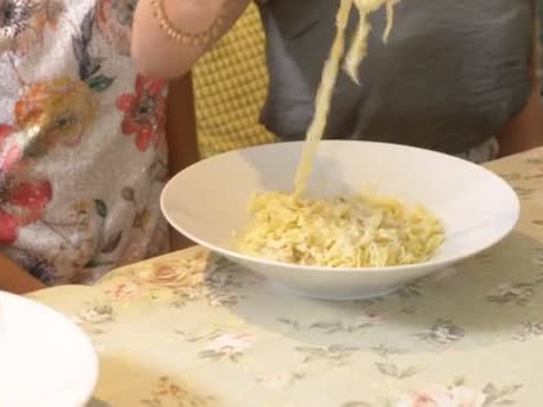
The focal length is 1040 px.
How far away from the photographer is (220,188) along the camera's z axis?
104 centimetres

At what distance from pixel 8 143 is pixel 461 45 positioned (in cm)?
55

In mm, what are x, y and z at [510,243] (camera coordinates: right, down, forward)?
(238, 40, 1037)

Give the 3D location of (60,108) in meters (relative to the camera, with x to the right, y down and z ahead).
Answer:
(-0.24, -0.11, 1.21)

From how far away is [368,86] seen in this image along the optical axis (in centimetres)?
127

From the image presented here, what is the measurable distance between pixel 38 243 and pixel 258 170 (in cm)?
32

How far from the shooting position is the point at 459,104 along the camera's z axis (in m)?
1.30

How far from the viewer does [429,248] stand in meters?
0.96

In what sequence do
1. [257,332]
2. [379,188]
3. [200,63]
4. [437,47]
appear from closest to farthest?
[257,332] → [379,188] → [437,47] → [200,63]

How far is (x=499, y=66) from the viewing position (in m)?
1.30

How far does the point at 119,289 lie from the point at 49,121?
1.10 feet

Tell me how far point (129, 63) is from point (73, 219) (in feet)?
0.65

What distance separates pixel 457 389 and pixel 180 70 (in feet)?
1.67

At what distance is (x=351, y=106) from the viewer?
129 centimetres

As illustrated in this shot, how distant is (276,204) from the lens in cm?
100

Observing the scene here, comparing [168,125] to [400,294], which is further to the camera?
[168,125]

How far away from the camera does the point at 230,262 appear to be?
1005mm

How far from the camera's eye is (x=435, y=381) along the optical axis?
0.80 meters

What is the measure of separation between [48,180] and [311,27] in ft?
1.20

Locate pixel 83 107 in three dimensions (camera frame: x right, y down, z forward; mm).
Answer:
(-221, -113, 1232)

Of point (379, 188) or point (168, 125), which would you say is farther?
point (168, 125)

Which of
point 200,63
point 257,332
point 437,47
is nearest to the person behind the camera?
point 257,332
